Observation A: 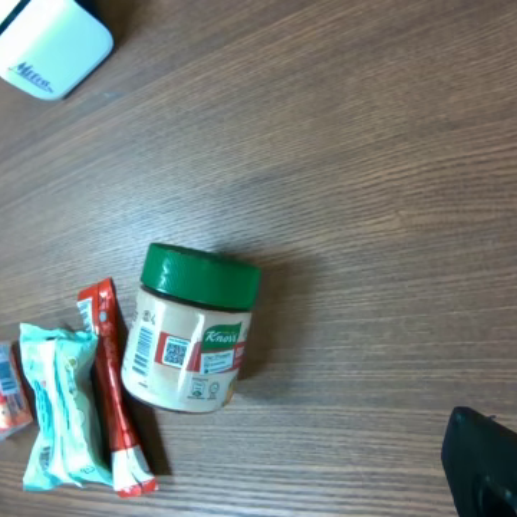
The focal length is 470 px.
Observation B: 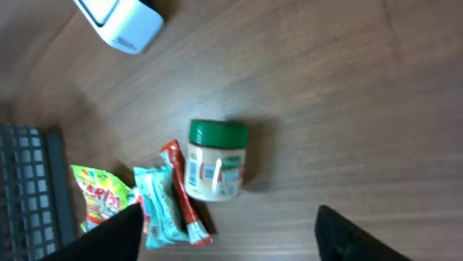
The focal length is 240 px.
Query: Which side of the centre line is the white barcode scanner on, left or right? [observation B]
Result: left
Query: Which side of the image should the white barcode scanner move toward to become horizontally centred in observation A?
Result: right
